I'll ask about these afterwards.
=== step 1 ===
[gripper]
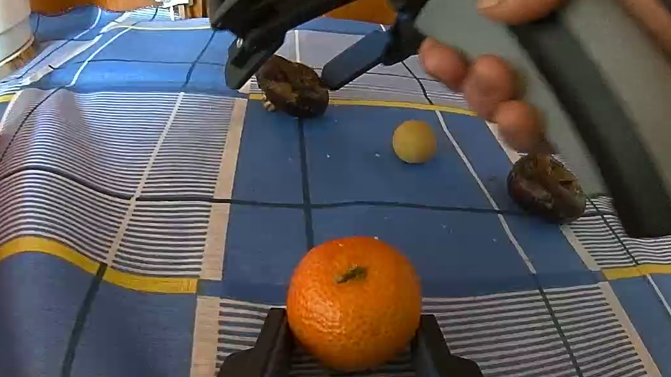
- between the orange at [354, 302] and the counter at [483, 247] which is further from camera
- The counter
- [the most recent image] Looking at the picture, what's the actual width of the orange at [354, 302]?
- 0.038 m
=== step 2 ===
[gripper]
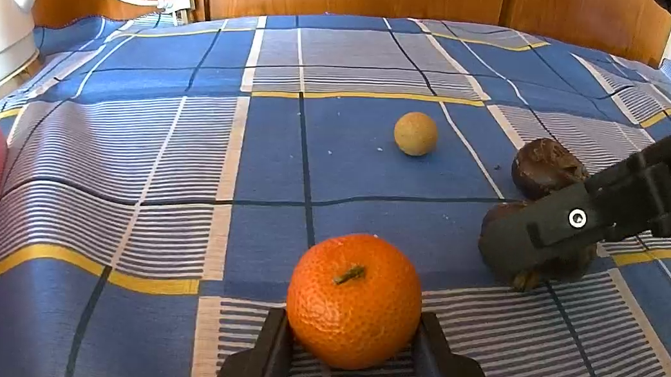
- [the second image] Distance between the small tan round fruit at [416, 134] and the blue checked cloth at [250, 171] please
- 0.086 m
